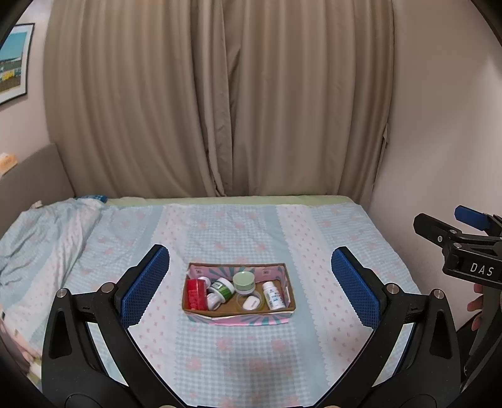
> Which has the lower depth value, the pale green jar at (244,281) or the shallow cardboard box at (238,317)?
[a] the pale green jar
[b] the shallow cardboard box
[b] the shallow cardboard box
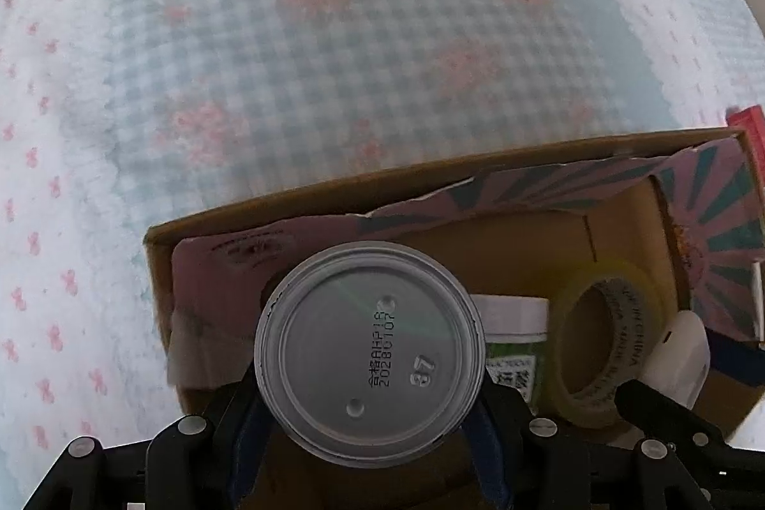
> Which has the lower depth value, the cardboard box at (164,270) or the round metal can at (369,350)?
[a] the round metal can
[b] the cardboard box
[a] the round metal can
